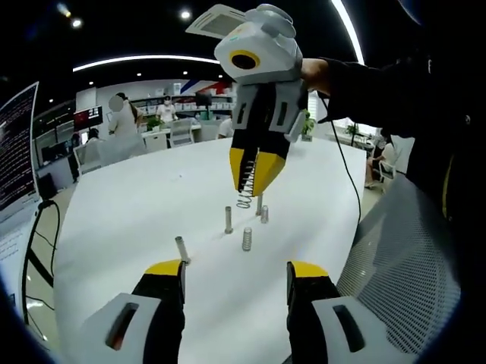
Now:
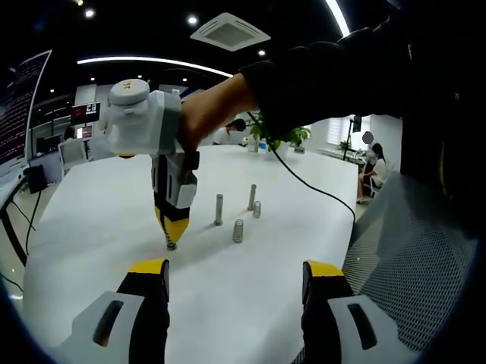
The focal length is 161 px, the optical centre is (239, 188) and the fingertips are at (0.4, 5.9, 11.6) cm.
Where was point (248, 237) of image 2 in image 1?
[256, 244]
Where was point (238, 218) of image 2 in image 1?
[246, 226]
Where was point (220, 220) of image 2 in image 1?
[230, 228]
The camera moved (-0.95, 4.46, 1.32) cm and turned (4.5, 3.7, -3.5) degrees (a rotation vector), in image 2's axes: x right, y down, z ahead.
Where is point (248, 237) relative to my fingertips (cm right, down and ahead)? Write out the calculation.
Match in image 1: (256, 244)
Lens distortion: too large to triangulate
Estimated depth ≈ 27.0 cm
Right of the camera ≈ 1.6 cm
Down from the camera ≈ 8.5 cm
Offset = (right, down, depth) - fingertips = (1.6, 8.5, 27.0) - (0.4, 5.9, 11.6) = (1.2, 2.6, 15.4) cm
Between the fingers? no
